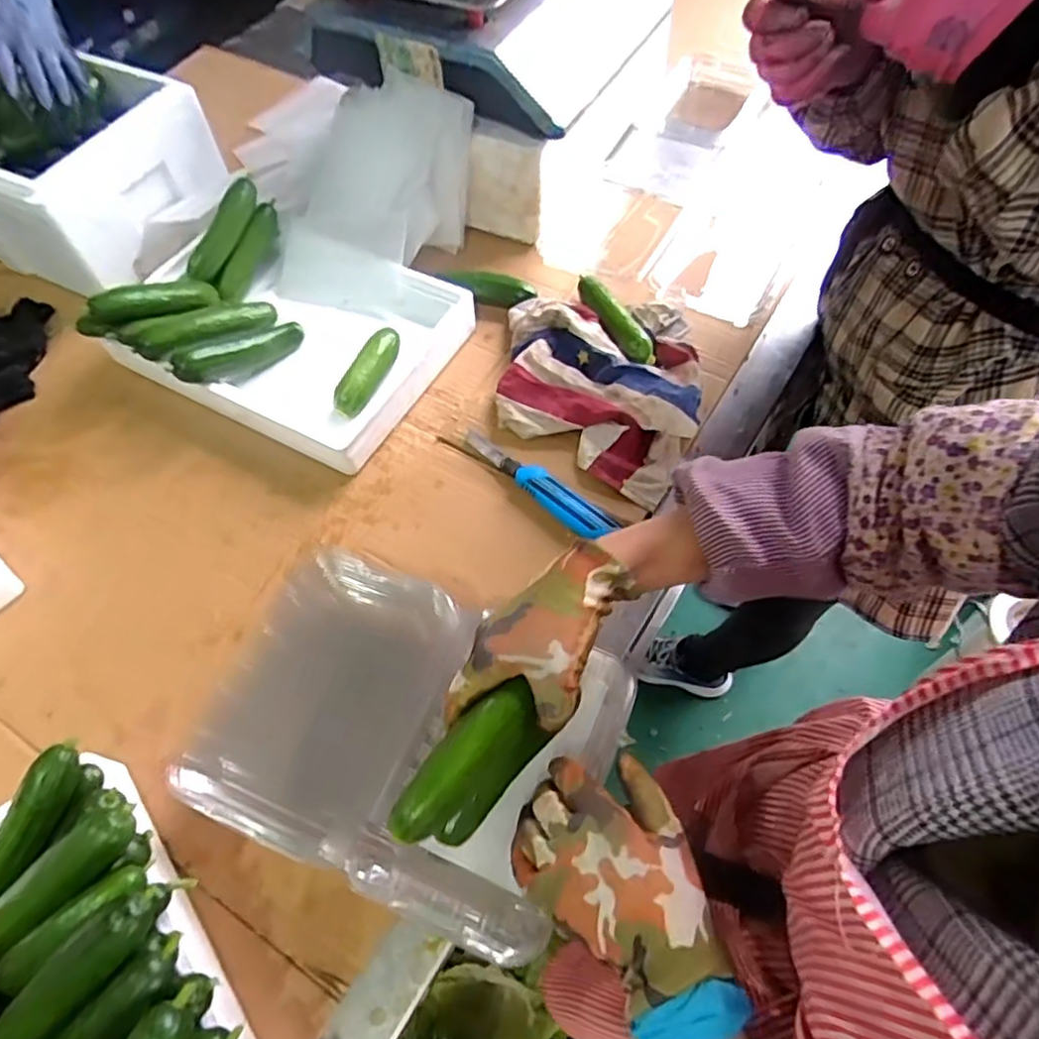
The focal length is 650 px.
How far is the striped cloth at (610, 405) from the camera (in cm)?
68.7
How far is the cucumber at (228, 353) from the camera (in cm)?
70.9
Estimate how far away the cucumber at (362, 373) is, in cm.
71.0
